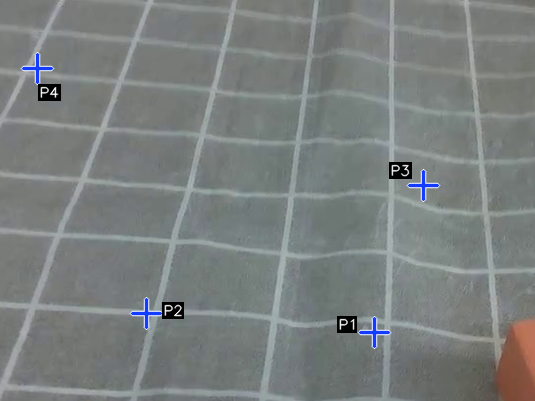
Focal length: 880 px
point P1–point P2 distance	9.4 centimeters
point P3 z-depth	43.4 centimeters
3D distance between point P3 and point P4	21.7 centimeters
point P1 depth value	36.1 centimeters
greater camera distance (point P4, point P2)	Point P4
